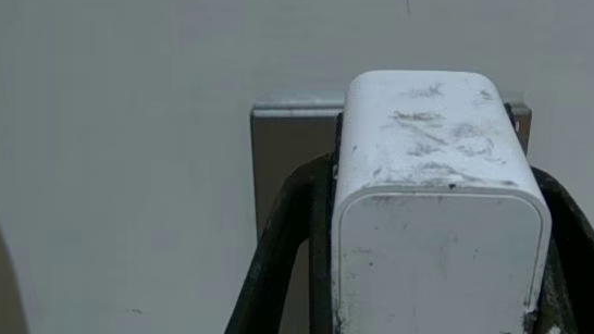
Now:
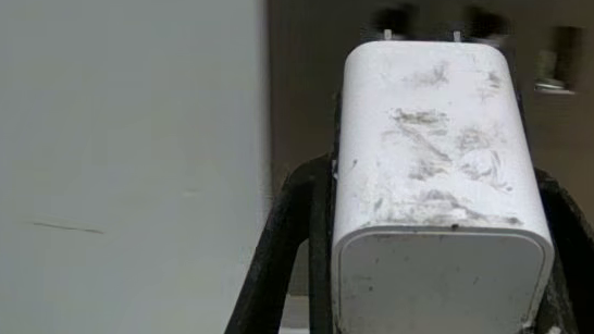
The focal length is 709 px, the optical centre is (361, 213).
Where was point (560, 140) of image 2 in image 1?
hidden
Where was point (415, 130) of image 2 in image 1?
moved
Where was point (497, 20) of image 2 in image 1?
hidden
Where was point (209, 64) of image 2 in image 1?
[217, 203]
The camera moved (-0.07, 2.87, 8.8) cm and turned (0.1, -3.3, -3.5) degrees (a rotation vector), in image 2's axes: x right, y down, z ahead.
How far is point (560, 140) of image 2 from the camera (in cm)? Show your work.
Match in image 1: hidden, so can't triangulate
Estimated depth ≈ 15.7 cm
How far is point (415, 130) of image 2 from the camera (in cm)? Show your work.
Match in image 1: it moved, so can't triangulate
Estimated depth ≈ 10.4 cm
